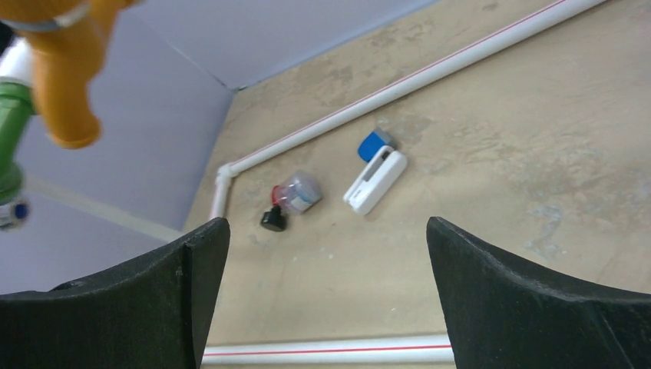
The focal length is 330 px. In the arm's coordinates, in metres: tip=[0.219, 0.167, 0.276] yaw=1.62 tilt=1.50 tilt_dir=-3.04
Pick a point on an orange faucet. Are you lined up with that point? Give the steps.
Orange faucet: pixel (64, 27)
Where the gripper would land if it went straight down: (495, 324)
Offset right in the image ≈ -0.043 m
Offset up in the image ≈ 0.053 m
Image right, in the arm's axes = (cos(yaw), sin(yaw)) = (cos(1.62), sin(1.62)) = (-0.049, 0.999)
Image up, in the arm's axes = (-sin(yaw), cos(yaw)) = (-0.999, -0.049)
Move = offset right × image right + offset up × image up = -0.043 × (-0.049, 0.999) + 0.053 × (-0.999, -0.049) = (-0.051, -0.046) m
New position = tip + move = (0.219, 0.167) + (-0.051, -0.046) = (0.168, 0.121) m
Length of the move = √((-0.051)² + (-0.046)²) = 0.069 m
Lined up (within 0.02 m)? 0.069 ≥ 0.02, so no
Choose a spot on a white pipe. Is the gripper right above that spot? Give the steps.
White pipe: pixel (424, 349)
Where the gripper would land if it went straight down: (495, 324)
Offset right in the image ≈ -0.072 m
Offset up in the image ≈ -0.016 m
Image right, in the arm's axes = (cos(yaw), sin(yaw)) = (cos(1.62), sin(1.62)) = (-0.049, 0.999)
Image up, in the arm's axes = (-sin(yaw), cos(yaw)) = (-0.999, -0.049)
Move = offset right × image right + offset up × image up = -0.072 × (-0.049, 0.999) + (-0.016) × (-0.999, -0.049) = (0.020, -0.071) m
New position = tip + move = (0.219, 0.167) + (0.020, -0.071) = (0.239, 0.096) m
Length of the move = √(0.020² + (-0.071)²) = 0.074 m
Lined up (within 0.02 m)? 0.074 ≥ 0.02, so no
